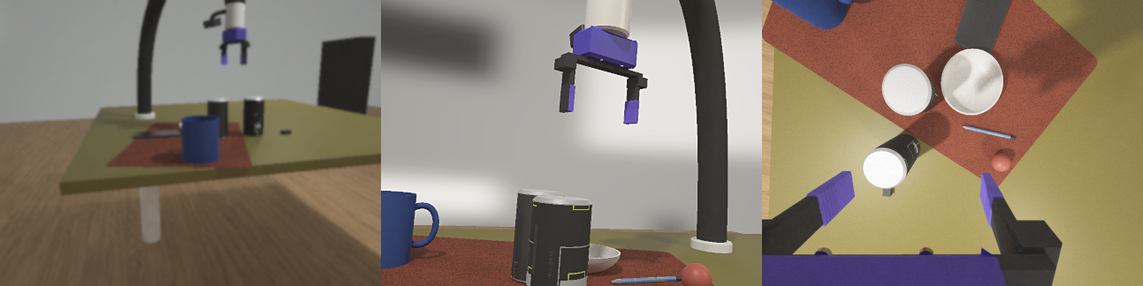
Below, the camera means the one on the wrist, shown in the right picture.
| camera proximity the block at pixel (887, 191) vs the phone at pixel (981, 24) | The phone. |
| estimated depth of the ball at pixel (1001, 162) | 32.0 centimeters. |
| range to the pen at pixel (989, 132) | 33.6 centimeters. |
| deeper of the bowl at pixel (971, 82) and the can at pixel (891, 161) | The bowl. |
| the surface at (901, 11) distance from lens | 28.7 centimeters. |
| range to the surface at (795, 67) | 30.5 centimeters. |
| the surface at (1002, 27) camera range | 29.6 centimeters. |
